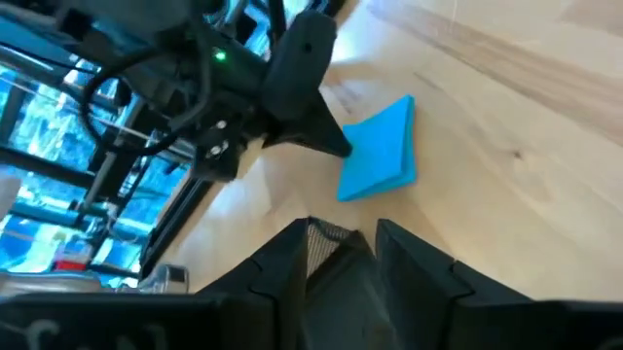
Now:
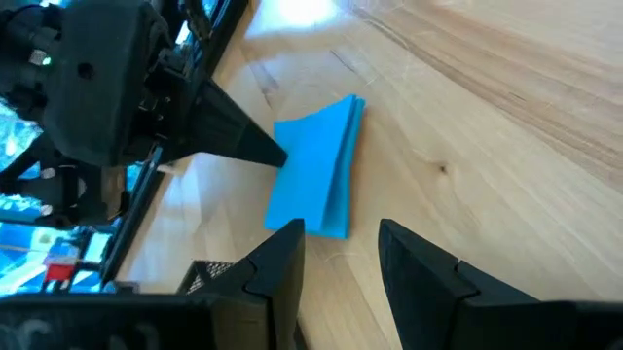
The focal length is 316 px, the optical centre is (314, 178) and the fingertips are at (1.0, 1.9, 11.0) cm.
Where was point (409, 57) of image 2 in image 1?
[487, 80]
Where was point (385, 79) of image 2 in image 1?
[467, 94]
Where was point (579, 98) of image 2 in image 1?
out of view
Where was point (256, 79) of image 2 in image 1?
[335, 94]
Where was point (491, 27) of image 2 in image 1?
[558, 61]
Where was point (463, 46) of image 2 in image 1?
[535, 73]
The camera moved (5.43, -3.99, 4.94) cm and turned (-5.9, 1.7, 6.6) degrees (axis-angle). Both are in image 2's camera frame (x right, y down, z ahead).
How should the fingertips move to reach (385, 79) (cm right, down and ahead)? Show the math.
Same point in image 1: (467, 94)
Lens distortion: small
Without the rotation = (467, 94) rotated by (5.9, -1.7, -6.6) degrees = (448, 42)
Shift in x = 448 - 385 = 63 px
Pixels from centre = 448 - 314 = 134 px
Depth = (focal length * move right - pixels from centre * move ahead) / shift = (316 * 5.43 - 134 * 4.94) / 63 = (1715.88 - 661.96) / 63 = 1053.92 / 63 = 16.7 cm
Right of the camera = (x - centre x) * depth / focal length = (385 - 314) * 16.7 / 316 = 3.8 cm
Down from the camera = (y - centre y) * depth / focal length = (79 - 178) * 16.7 / 316 = -5.2 cm
Offset = (right, down, depth) - fingertips = (3.8, -5.2, 16.7) - (1.0, 1.9, 11.0) = (2.8, -7.1, 5.7) cm
Would the fingertips close on that exact spot? no
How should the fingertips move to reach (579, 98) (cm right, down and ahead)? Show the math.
Same point in image 1: out of view, so can't triangulate
Depth ~ 9.7 cm
Right of the camera = (x - centre x) * depth / focal length = (579 - 314) * 9.7 / 316 = 8.1 cm
Down from the camera = (y - centre y) * depth / focal length = (98 - 178) * 9.7 / 316 = -2.5 cm
Offset = (right, down, depth) - fingertips = (8.1, -2.5, 9.7) - (1.0, 1.9, 11.0) = (7.1, -4.4, -1.3) cm
Would the fingertips close on that exact spot? no
